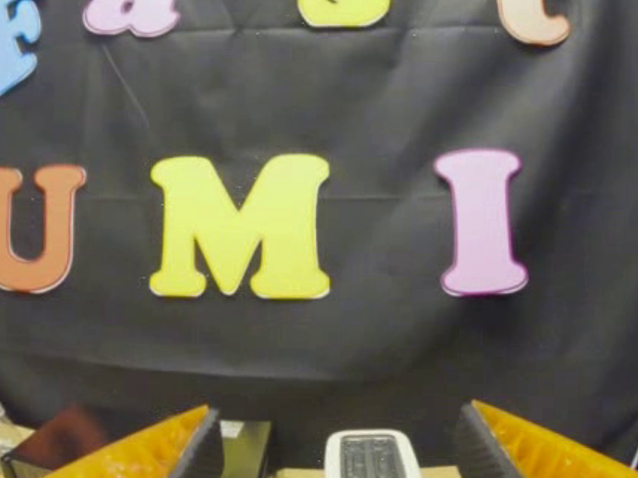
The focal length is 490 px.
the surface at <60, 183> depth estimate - 89.8 cm
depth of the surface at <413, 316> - 86.0 cm
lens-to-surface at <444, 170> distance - 85.7 cm
